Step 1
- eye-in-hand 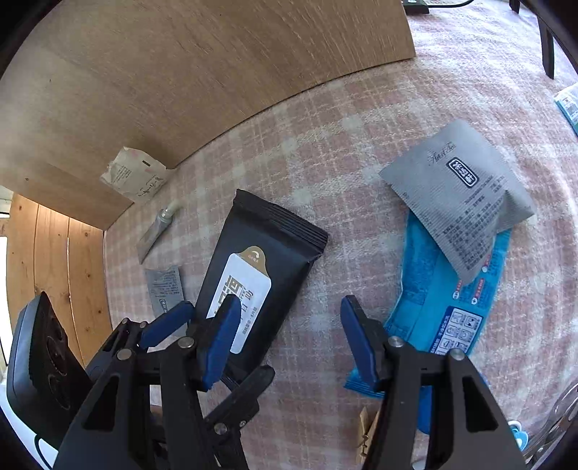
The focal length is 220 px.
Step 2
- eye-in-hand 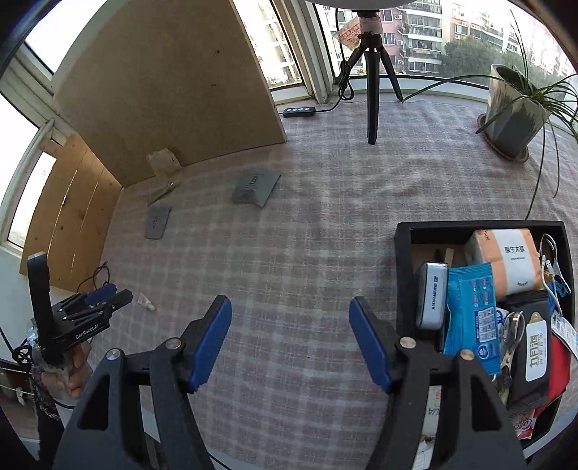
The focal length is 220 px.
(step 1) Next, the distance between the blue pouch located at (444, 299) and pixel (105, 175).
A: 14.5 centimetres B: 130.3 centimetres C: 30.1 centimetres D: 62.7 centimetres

C

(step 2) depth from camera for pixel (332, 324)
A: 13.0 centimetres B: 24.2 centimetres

B

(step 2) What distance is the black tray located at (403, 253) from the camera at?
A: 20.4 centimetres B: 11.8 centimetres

A

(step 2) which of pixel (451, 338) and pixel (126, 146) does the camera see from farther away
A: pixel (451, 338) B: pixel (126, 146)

B

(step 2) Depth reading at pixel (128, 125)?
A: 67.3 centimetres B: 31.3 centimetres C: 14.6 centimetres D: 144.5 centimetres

B

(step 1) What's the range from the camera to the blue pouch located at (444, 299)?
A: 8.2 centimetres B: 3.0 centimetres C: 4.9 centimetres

A

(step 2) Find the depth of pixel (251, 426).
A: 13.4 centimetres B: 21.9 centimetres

B

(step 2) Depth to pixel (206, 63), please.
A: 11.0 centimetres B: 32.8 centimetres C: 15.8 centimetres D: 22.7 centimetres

D

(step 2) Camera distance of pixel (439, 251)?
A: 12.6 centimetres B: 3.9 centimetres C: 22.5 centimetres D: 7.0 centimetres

C

